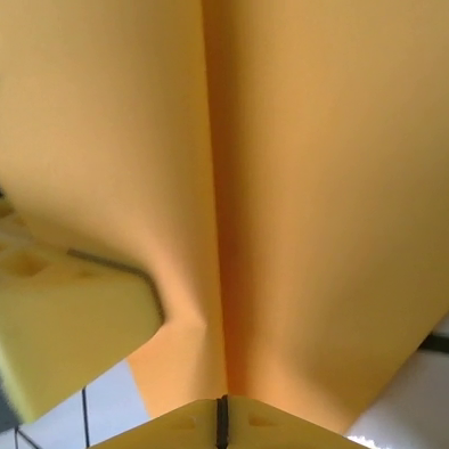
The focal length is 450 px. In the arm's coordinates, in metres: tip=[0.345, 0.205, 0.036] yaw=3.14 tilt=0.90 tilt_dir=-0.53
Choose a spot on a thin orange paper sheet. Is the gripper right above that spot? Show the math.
Thin orange paper sheet: pixel (352, 121)
Going straight down, the gripper lands at: (297, 393)
Error right in the picture ≈ 0.017 m
Error up in the picture ≈ 0.061 m
Picture right, in the arm's axes = (cos(yaw), sin(yaw)) = (cos(3.14), sin(3.14)) = (-1.000, 0.002)
Picture up, in the arm's axes = (-sin(yaw), cos(yaw)) = (-0.002, -1.000)
Move = error right × picture right + error up × picture up = 0.017 × (-1.000, 0.002) + 0.061 × (-0.002, -1.000) = (-0.017, -0.061) m
Target = tip + move = (0.345, 0.205) + (-0.017, -0.061) = (0.328, 0.144) m
Distance to move = √((-0.017)² + (-0.061)²) = 0.063 m
Lined up (within 0.02 m)? 0.063 ≥ 0.02, so no
